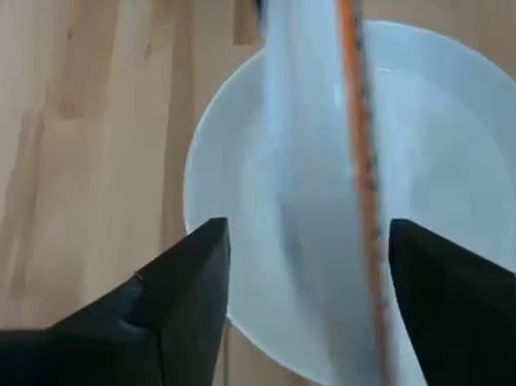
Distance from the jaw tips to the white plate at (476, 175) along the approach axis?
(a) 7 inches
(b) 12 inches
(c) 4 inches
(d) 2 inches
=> (a)
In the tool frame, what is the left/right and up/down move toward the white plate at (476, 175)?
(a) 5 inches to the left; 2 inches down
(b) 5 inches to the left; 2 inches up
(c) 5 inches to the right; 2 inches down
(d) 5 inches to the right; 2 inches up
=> (c)
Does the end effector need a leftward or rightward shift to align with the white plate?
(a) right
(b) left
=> (a)
